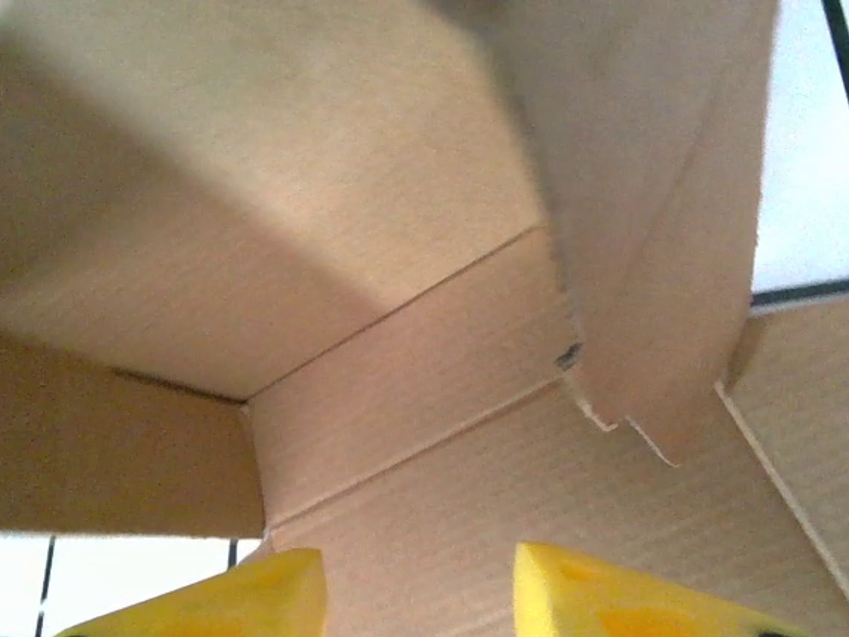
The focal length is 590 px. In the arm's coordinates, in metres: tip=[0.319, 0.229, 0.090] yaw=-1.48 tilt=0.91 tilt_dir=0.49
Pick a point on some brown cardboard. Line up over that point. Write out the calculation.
Brown cardboard: at (11, 408)
Where the gripper would land: (541, 574)
Offset right in the picture ~ -0.092 m
Offset up in the picture ~ 0.037 m
Picture right, in the arm's axes = (cos(yaw), sin(yaw)) = (cos(-1.48), sin(-1.48)) = (0.091, -0.996)
Picture up, in the arm's axes = (-sin(yaw), cos(yaw)) = (0.996, 0.091)
Move = offset right * picture right + offset up * picture up = -0.092 * (0.091, -0.996) + 0.037 * (0.996, 0.091) = (0.028, 0.095) m
New position = tip + move = (0.319, 0.229) + (0.028, 0.095) = (0.347, 0.324) m
Length of the move = sqrt(0.028**2 + 0.095**2) = 0.099 m
Lined up already (within 0.02 m)? 0.099 >= 0.02, so no
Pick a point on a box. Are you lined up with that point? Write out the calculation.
Box: at (366, 371)
Where the gripper would land: (541, 574)
Offset right in the picture ~ -0.051 m
Offset up in the picture ~ 0.065 m
Picture right, in the arm's axes = (cos(yaw), sin(yaw)) = (cos(-1.48), sin(-1.48)) = (0.091, -0.996)
Picture up, in the arm's axes = (-sin(yaw), cos(yaw)) = (0.996, 0.091)
Move = offset right * picture right + offset up * picture up = -0.051 * (0.091, -0.996) + 0.065 * (0.996, 0.091) = (0.060, 0.057) m
New position = tip + move = (0.319, 0.229) + (0.060, 0.057) = (0.379, 0.286) m
Length of the move = sqrt(0.060**2 + 0.057**2) = 0.083 m
Lined up (within 0.02 m)? 0.083 >= 0.02, so no
